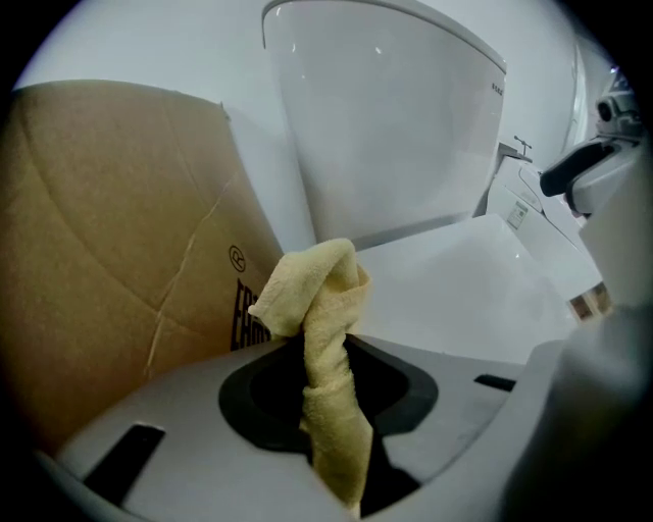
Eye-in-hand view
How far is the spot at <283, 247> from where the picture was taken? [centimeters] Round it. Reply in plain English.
The camera sees the spot at <283, 247> at a depth of 46 cm.
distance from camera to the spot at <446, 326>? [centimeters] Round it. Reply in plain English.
The spot at <446, 326> appears at a camera distance of 12 cm.
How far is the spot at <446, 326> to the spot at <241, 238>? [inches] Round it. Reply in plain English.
The actual distance between the spot at <446, 326> and the spot at <241, 238> is close to 10 in.
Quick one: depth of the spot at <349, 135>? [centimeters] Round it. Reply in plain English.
From where the picture was taken, the spot at <349, 135> is about 13 cm away.
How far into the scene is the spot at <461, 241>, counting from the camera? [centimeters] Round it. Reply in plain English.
The camera is separated from the spot at <461, 241> by 18 cm.
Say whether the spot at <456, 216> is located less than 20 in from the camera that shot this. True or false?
True.
